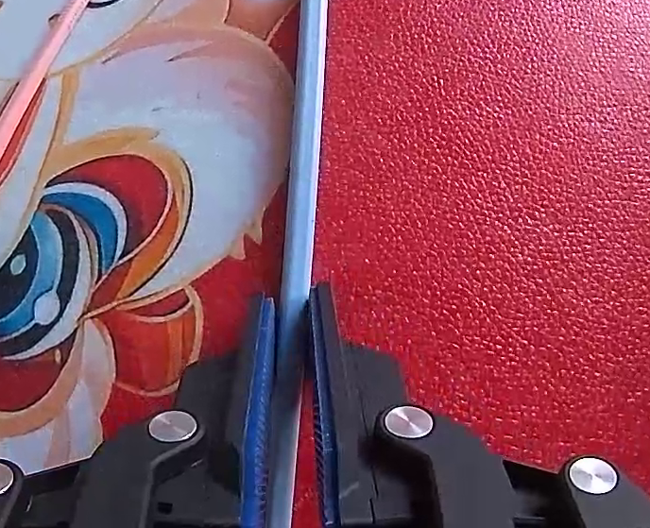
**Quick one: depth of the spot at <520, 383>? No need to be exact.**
5 inches

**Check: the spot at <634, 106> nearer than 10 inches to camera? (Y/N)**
Y

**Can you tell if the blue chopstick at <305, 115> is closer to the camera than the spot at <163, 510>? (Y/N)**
N

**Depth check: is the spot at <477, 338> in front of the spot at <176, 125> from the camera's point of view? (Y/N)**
Y

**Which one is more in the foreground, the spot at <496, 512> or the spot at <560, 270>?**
the spot at <496, 512>

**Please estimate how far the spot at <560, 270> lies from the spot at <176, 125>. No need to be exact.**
4 inches

